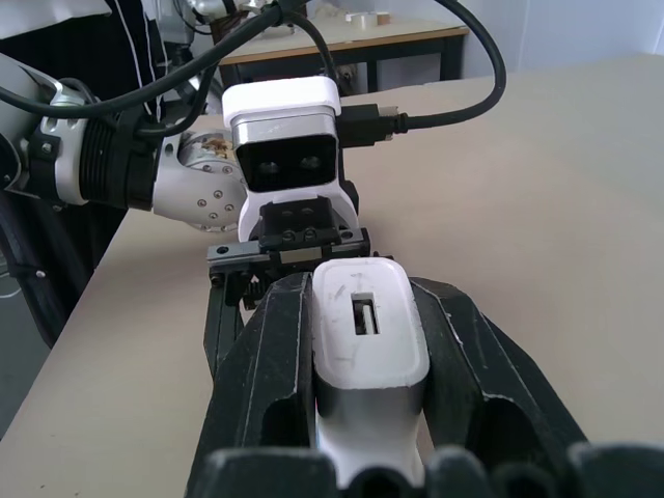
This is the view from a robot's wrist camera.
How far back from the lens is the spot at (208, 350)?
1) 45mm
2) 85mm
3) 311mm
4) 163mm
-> 4) 163mm
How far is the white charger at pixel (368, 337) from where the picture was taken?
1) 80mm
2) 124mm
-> 1) 80mm
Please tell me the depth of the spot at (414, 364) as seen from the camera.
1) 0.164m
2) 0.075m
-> 2) 0.075m
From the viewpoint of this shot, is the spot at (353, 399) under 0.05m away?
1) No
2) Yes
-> 1) No
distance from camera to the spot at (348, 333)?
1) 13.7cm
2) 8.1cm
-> 2) 8.1cm
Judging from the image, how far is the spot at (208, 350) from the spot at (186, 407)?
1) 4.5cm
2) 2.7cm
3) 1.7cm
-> 1) 4.5cm
